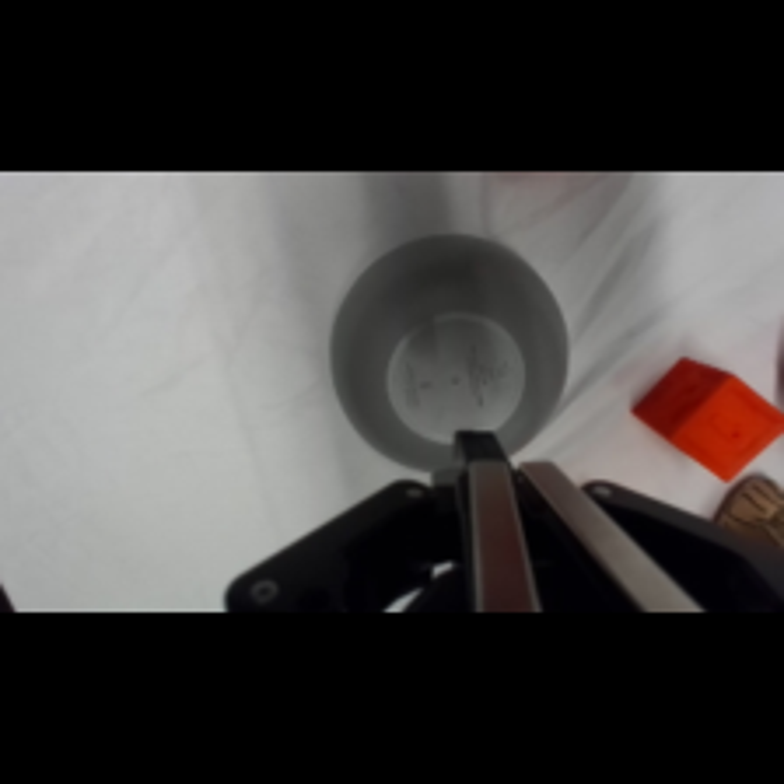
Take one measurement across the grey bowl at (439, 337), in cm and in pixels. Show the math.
Real span ≈ 16.1 cm
Opposite edges: (332, 376), (565, 325)
Span in pixels = √((565 - 332)² + (376 - 325)²) = 239 px
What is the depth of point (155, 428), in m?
0.34
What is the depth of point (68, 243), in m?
0.30
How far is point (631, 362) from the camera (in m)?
0.32
